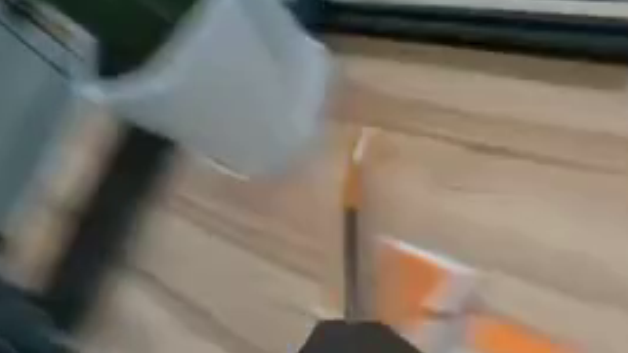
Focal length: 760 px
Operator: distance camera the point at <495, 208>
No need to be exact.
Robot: Approx. 44 cm
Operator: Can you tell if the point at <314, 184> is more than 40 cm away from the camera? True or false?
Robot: True
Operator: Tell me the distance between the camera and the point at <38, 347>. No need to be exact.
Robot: Approx. 61 cm
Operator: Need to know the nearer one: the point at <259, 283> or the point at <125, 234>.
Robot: The point at <259, 283>
